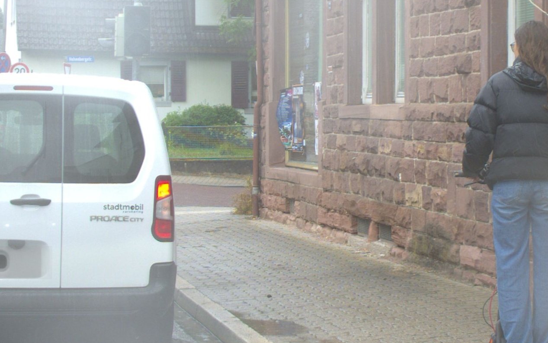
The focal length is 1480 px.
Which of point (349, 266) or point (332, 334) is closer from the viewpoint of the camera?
point (332, 334)

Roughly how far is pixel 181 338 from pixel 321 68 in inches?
381

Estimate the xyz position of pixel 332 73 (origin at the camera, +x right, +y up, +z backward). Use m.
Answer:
(0.68, 1.13, -17.16)

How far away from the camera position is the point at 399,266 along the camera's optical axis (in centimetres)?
1359

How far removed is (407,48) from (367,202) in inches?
64.3

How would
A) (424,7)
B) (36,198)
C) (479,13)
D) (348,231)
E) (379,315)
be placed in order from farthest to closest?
1. (348,231)
2. (424,7)
3. (479,13)
4. (379,315)
5. (36,198)

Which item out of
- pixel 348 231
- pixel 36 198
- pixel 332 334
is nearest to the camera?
pixel 36 198

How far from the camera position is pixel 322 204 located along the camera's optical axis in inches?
673

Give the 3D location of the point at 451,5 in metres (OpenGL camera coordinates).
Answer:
(1.52, 1.41, -12.65)

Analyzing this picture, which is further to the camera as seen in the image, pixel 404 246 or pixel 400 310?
pixel 404 246

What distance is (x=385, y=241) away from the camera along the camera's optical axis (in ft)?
48.1

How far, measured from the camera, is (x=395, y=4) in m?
14.6

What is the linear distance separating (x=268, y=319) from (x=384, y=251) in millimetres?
3985

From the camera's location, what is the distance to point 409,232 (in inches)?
546

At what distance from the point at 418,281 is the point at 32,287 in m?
4.53

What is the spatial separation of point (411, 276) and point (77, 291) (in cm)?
455

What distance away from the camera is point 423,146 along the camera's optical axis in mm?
13402

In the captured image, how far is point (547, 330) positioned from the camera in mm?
7055

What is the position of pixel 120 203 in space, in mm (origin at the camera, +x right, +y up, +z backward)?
(-934, -193, -8984)

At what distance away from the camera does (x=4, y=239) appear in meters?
8.84

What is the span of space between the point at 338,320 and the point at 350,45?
582cm

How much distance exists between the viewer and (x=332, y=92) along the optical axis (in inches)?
686

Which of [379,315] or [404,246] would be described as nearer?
[379,315]
